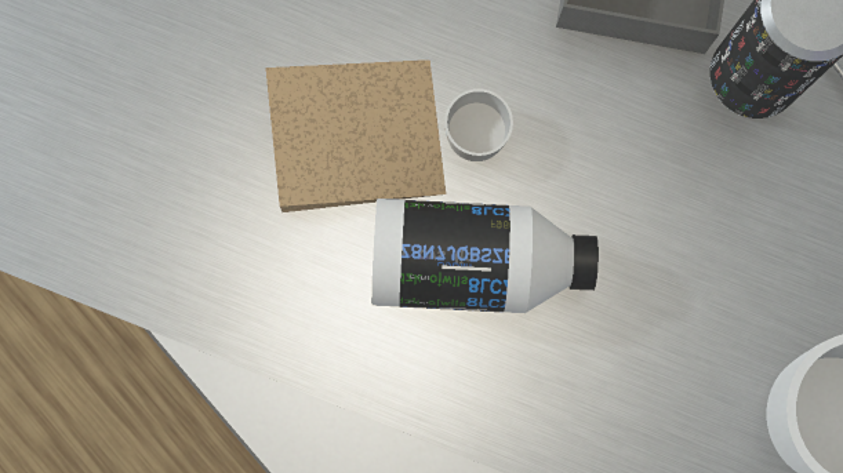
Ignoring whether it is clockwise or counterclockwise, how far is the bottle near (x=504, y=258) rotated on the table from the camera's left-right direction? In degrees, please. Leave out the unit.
3
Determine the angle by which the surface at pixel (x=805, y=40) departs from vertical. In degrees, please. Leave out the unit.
89
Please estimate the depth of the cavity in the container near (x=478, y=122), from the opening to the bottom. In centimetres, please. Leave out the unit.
2.1
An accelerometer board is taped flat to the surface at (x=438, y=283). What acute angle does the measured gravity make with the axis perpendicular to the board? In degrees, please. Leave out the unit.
39
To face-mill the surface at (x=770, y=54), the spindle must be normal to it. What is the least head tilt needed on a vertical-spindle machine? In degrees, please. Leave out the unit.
90
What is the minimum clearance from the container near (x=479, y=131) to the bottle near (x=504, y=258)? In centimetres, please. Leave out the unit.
2.8
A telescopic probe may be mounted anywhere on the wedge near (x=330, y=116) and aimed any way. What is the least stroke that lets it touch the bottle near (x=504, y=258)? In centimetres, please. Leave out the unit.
0.9
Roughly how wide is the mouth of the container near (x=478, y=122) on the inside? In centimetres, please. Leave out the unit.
3.5
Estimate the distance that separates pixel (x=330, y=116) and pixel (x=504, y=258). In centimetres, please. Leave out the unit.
13.6
